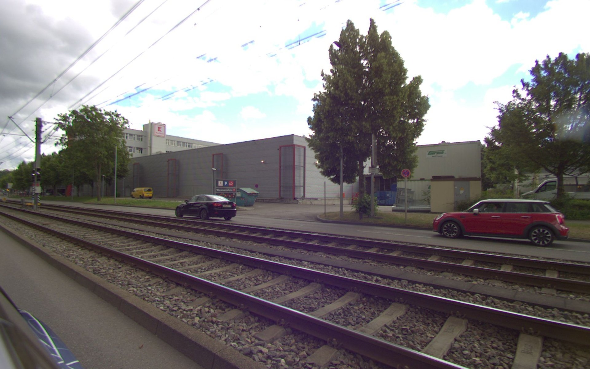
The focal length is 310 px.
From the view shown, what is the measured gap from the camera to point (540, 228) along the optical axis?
9.40 meters

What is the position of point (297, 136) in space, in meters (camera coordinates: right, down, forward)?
(0.99, -6.55, 43.60)

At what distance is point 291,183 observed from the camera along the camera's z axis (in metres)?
42.8

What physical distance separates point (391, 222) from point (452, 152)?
1170 centimetres

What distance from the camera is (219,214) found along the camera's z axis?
1576 centimetres

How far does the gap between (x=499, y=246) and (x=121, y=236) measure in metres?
11.3

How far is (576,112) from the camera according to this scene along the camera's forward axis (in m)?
15.2

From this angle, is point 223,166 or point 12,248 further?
point 223,166

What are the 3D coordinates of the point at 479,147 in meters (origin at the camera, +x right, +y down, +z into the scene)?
(14.07, -2.60, 22.77)

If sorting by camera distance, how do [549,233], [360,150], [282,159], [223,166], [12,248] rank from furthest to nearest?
[223,166] > [282,159] > [360,150] > [549,233] > [12,248]

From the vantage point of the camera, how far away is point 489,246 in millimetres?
8583

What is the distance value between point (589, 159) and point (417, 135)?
8.50 metres

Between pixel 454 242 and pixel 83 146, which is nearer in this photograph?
pixel 454 242

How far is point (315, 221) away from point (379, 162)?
527cm

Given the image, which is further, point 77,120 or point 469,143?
point 77,120

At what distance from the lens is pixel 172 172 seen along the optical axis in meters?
61.5

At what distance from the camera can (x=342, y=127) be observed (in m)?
17.7

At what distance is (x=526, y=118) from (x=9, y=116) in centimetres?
3545

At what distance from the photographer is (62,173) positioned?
74876 mm

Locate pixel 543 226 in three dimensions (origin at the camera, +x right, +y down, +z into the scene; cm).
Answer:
(772, 127, 937)

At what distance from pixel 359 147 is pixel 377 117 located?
73.0 inches

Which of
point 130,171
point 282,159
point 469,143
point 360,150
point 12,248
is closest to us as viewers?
point 12,248

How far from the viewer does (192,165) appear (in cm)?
5776
